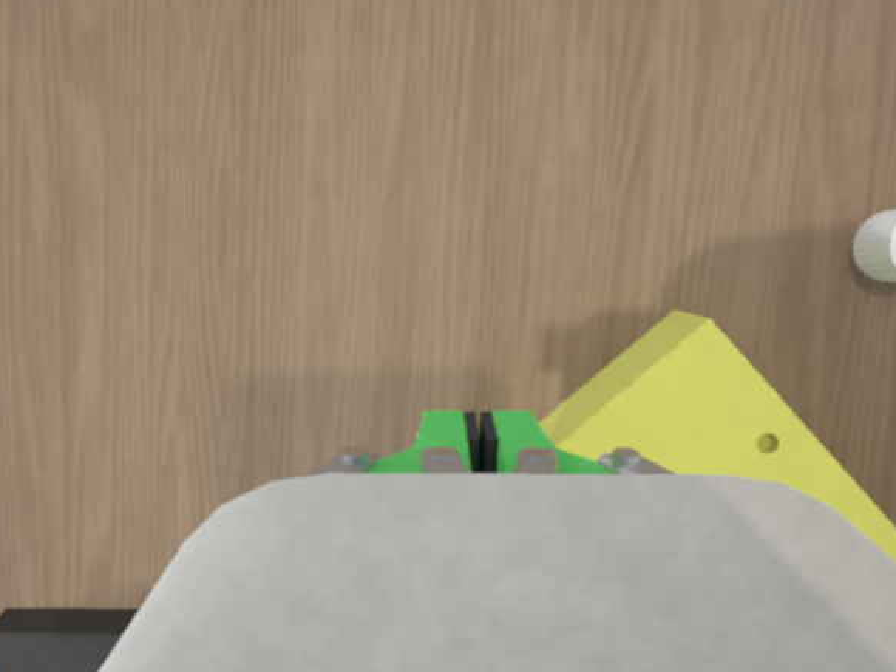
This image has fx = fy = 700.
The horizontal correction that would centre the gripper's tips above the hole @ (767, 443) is 68 millimeters.
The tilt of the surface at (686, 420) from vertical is 90 deg.
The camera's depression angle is 83 deg.
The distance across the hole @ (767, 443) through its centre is 5 millimeters.
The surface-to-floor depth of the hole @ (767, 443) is 4 millimeters.
